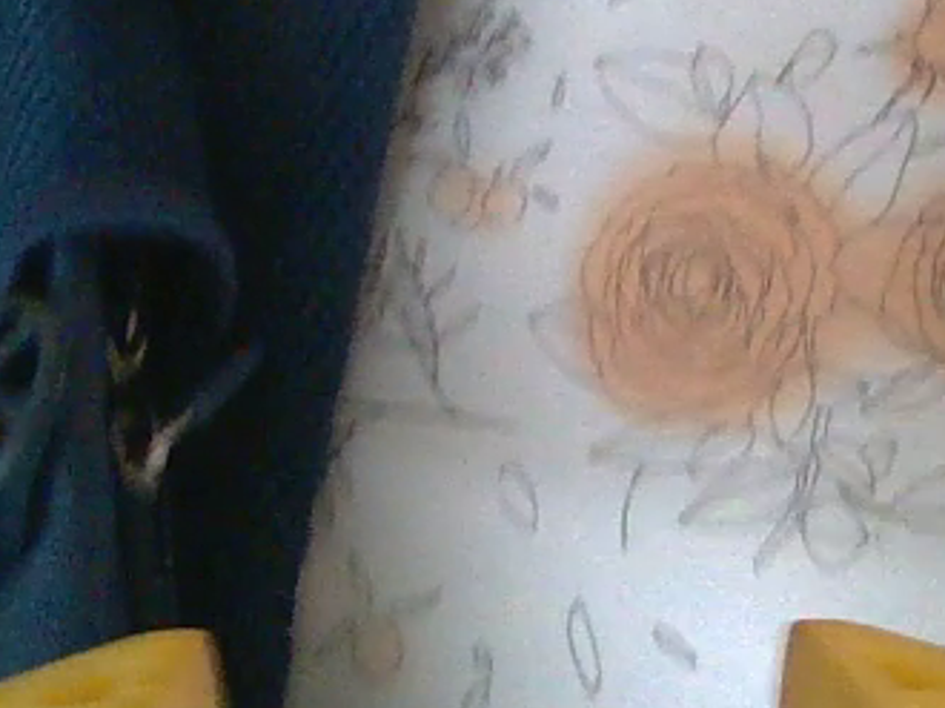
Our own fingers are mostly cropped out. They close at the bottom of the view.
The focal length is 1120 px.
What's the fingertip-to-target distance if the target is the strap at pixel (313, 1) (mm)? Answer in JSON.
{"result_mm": 130}

